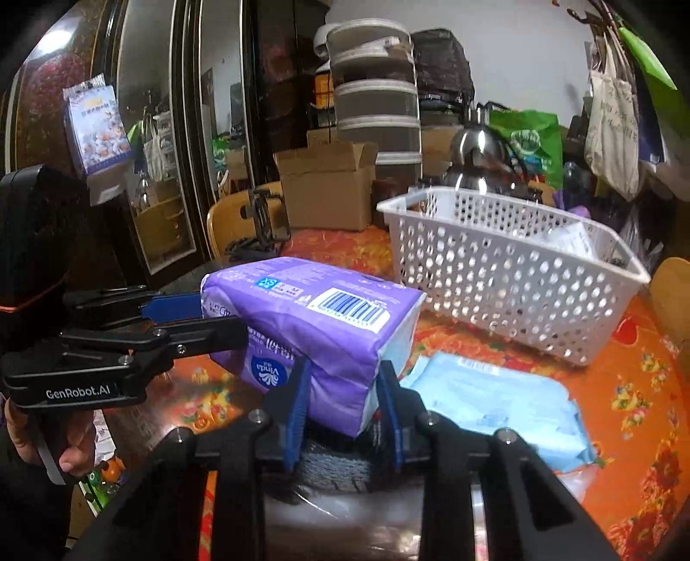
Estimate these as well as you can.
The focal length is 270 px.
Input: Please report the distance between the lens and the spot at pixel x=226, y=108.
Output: Its depth is about 75.8 in.
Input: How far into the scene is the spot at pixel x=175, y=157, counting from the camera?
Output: The camera is 26.1 in from the spot at pixel x=175, y=157.
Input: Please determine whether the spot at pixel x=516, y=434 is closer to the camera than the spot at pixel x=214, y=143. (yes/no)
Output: Yes
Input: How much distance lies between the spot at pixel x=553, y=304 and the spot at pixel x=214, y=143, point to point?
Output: They're about 91.1 in apart.
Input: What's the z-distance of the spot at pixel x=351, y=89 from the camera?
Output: That's 20.7 in.
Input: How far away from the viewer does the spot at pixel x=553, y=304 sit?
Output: It's roughly 7.2 in from the lens.
